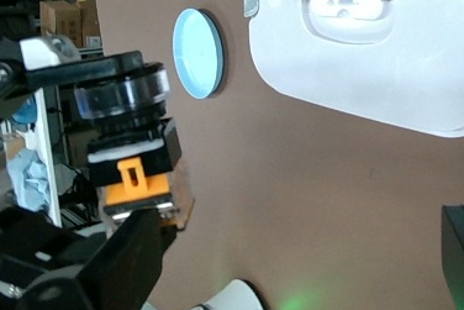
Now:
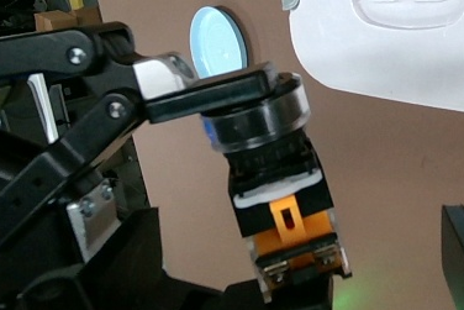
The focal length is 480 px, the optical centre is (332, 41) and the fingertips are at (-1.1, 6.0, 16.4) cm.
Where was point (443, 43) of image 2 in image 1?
[374, 59]
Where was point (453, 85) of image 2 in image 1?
[380, 98]
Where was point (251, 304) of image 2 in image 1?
[97, 245]
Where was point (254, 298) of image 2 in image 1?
[104, 241]
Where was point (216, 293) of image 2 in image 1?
[81, 238]
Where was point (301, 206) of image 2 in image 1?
[145, 167]
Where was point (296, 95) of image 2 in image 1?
[158, 77]
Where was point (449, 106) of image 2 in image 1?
[377, 118]
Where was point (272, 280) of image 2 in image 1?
[117, 227]
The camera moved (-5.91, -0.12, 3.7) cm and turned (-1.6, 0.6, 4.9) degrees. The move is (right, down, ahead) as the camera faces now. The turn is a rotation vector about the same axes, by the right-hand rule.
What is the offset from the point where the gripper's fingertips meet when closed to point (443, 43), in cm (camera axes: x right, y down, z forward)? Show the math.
Match in image 1: (374, 59)
Lens distortion: small
Corrected for the turn = (374, 59) rotated by (1.6, -0.6, -4.9) degrees = (370, 42)
Parallax in x = 370 - 443 = -73 px
Pixels from centre = 370 - 332 = 38 px
Depth = (focal length * move right - pixels from centre * move ahead) / parallax = (480 * (-5.91) - 38 * 3.7) / (-73) = (-2836.8 - 140.6) / (-73) = -2977.4 / (-73) = 40.8 cm
Right of the camera = (x - centre x) * depth / focal length = (443 - 332) * 40.8 / 480 = 9.4 cm
Down from the camera = (y - centre y) * depth / focal length = (43 - 41) * 40.8 / 480 = 0.2 cm
From the fingertips = (right, down, depth) - fingertips = (9.4, 0.2, 40.8) - (-1.1, 6.0, 16.4) = (10.5, -5.8, 24.4) cm
Between the fingers? no
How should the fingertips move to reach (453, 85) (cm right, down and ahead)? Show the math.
Match in image 1: (380, 98)
Lens distortion: small
Corrected for the turn = (380, 98) rotated by (1.6, -0.6, -4.9) degrees = (379, 80)
Parallax in x = 379 - 453 = -74 px
Pixels from centre = 379 - 332 = 47 px
Depth = (focal length * move right - pixels from centre * move ahead) / parallax = (480 * (-5.91) - 47 * 3.7) / (-74) = (-2836.8 - 173.9) / (-74) = -3010.7 / (-74) = 40.7 cm
Right of the camera = (x - centre x) * depth / focal length = (453 - 332) * 40.7 / 480 = 10.3 cm
Down from the camera = (y - centre y) * depth / focal length = (85 - 41) * 40.7 / 480 = 3.7 cm
From the fingertips = (right, down, depth) - fingertips = (10.3, 3.7, 40.7) - (-1.1, 6.0, 16.4) = (11.4, -2.3, 24.3) cm
Between the fingers? no
